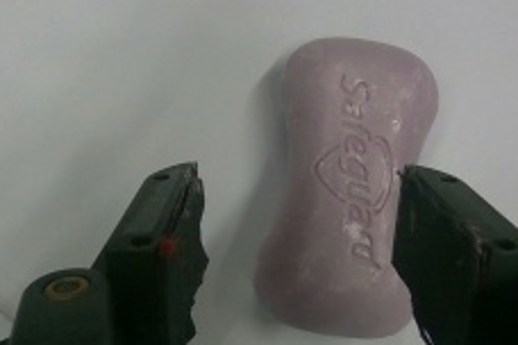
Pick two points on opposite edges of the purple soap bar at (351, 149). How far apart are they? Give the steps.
Real size: about 8.9 cm
Endpoints: (329, 335), (364, 42)
Apparent size = sqrt((364 - 329)^2 + (335 - 42)^2) = 295 px
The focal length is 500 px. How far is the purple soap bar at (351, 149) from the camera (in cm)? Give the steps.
Distance from the camera = focal length * real size / apparent size = 500 * 8.9 / 295 = 15.1 cm
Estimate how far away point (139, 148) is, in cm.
17.3
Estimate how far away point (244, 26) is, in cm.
18.3
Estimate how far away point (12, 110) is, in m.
0.175
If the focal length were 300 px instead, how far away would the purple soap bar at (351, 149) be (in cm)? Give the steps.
Distance from the camera = focal length * real size / apparent size = 300 * 8.9 / 295 = 9.1 cm
